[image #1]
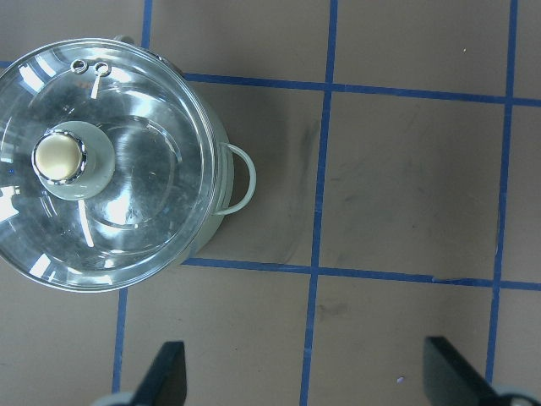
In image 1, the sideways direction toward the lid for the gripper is left.
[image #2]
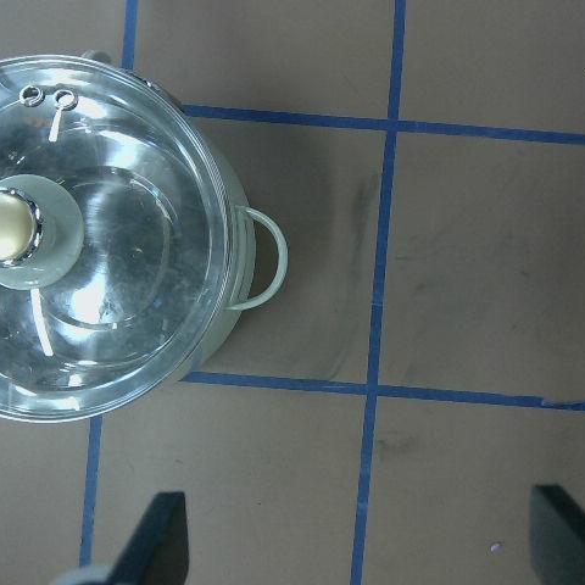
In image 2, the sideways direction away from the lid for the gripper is right.
